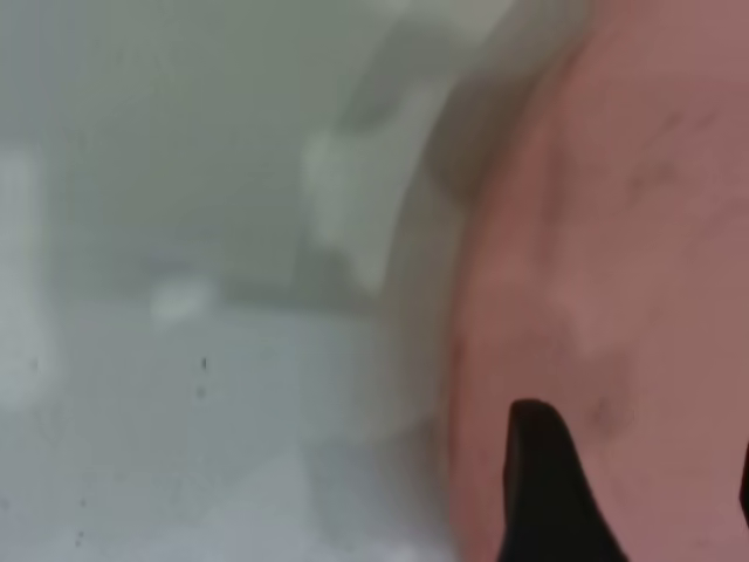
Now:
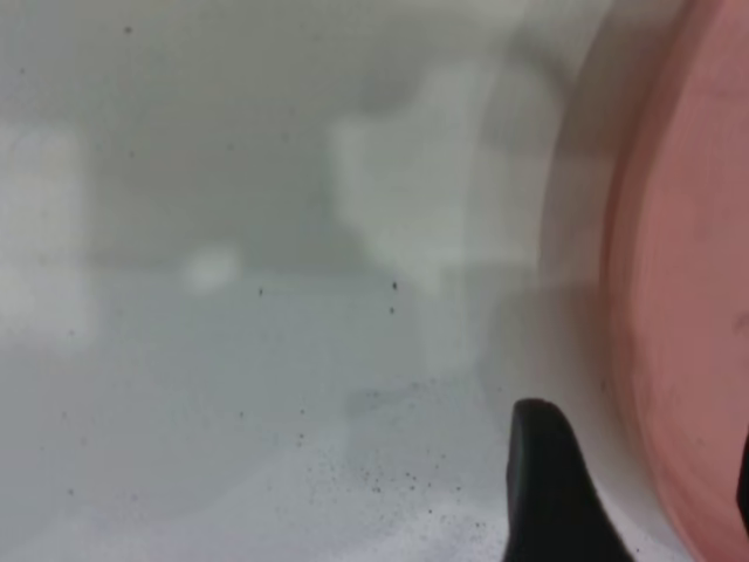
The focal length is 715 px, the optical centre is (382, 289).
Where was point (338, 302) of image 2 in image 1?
[131, 373]
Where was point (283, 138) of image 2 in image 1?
[67, 184]
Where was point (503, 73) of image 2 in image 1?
[335, 132]
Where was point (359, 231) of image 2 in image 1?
[160, 293]
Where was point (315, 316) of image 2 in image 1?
[101, 388]
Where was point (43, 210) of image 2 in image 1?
out of view
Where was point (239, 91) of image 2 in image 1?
[14, 129]
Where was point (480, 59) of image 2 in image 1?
[308, 114]
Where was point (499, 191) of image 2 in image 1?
[328, 258]
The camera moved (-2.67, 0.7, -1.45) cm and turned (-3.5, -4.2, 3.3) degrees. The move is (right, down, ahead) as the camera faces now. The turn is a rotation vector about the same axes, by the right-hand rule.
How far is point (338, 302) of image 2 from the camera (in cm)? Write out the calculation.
Match in image 1: (131, 373)
Lens distortion: small
With the camera's turn undone = (131, 373) rotated by (3.5, 4.2, -3.3) degrees = (194, 340)
Disparity in x = 194 - 338 = -144 px
Pixels from centre = 194 - 382 = -188 px
Depth = (focal length * move right - pixels from centre * move ahead) / disparity = (715 * (-2.67) - (-188) * (-1.45)) / (-144) = (-1909.05 - 272.6) / (-144) = -2181.65 / (-144) = 15.2 cm
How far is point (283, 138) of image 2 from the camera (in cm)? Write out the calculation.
Match in image 1: (67, 184)
Lens distortion: small
With the camera's turn undone = (67, 184) rotated by (3.5, 4.2, -3.3) degrees = (118, 159)
Disparity in x = 118 - 283 = -165 px
Pixels from centre = 118 - 382 = -264 px
Depth = (focal length * move right - pixels from centre * move ahead) / disparity = (715 * (-2.67) - (-264) * (-1.45)) / (-165) = (-1909.05 - 382.8) / (-165) = -2291.85 / (-165) = 13.9 cm
